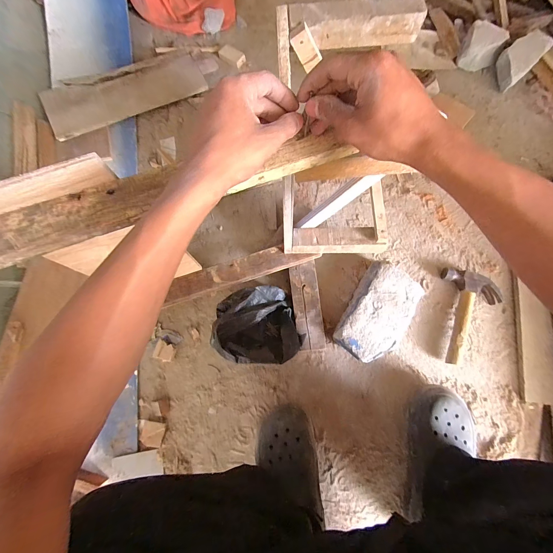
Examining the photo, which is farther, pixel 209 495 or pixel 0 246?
pixel 209 495

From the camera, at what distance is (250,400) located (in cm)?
57.7

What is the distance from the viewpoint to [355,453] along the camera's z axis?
554 millimetres

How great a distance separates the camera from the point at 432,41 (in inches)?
31.58

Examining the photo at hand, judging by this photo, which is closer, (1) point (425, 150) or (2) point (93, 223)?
(1) point (425, 150)

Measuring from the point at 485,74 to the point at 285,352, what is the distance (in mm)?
953

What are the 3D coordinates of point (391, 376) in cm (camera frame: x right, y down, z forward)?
(24.8, 21.7, 58.9)

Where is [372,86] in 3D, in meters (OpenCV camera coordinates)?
(0.078, -0.153, 0.219)

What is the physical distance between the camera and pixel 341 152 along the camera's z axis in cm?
31.2

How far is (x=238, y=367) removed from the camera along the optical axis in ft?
1.953

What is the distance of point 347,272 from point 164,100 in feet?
2.262

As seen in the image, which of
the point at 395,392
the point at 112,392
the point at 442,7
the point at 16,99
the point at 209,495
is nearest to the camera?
the point at 112,392

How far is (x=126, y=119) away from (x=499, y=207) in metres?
0.877

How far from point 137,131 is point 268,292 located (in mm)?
592

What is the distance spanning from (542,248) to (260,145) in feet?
0.792

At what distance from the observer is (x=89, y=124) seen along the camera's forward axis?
72.5 centimetres

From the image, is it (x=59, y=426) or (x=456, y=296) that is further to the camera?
(x=456, y=296)

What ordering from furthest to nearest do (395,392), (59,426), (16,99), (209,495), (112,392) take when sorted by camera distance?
(16,99)
(395,392)
(209,495)
(112,392)
(59,426)

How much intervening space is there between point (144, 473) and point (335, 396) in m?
0.410

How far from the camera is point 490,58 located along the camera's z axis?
0.755m

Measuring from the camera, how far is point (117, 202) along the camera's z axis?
0.286 metres

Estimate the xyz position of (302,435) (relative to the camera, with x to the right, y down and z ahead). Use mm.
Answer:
(47, 291, 499)

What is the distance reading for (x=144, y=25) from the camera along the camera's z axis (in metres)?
0.844
